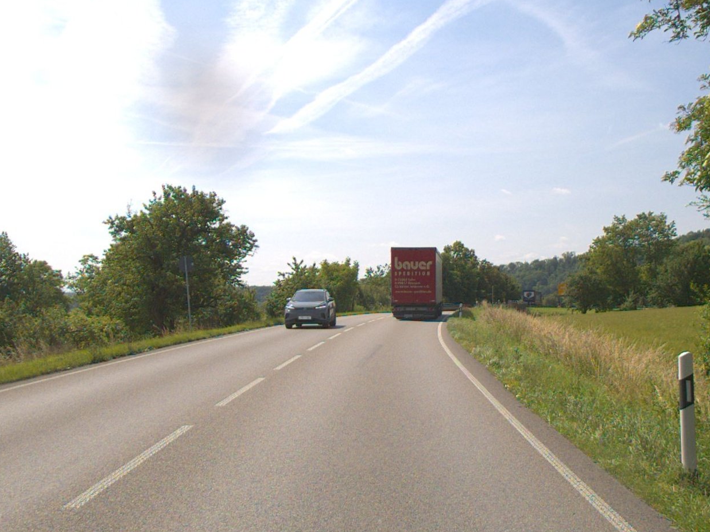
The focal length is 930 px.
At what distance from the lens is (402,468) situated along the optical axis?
793 centimetres

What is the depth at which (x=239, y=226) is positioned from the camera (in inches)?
1886

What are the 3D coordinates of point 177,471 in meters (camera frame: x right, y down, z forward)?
(-1.49, 1.65, 7.79)

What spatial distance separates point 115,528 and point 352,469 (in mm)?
2394

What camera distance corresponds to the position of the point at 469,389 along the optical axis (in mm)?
14521

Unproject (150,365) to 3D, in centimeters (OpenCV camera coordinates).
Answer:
(-420, 195, 1914)

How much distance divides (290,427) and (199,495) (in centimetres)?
347

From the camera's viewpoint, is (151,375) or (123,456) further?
(151,375)

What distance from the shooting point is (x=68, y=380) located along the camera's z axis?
15958 millimetres

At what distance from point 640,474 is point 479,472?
52.2 inches

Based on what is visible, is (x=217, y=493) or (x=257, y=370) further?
(x=257, y=370)

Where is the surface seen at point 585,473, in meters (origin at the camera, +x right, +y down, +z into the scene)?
(1.99, 1.70, 7.90)

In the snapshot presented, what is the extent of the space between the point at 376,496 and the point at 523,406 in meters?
6.03

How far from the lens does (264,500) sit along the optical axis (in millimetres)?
6690

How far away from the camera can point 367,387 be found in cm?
1468

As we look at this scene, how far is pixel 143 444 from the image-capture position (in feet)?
29.9

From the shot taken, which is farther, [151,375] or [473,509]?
[151,375]

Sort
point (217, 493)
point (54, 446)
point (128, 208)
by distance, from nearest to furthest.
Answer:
1. point (217, 493)
2. point (54, 446)
3. point (128, 208)

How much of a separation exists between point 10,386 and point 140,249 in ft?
104

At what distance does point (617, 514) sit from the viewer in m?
6.40

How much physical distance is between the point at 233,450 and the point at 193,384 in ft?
21.2

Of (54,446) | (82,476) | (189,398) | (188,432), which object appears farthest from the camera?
(189,398)

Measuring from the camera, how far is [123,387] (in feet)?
48.7
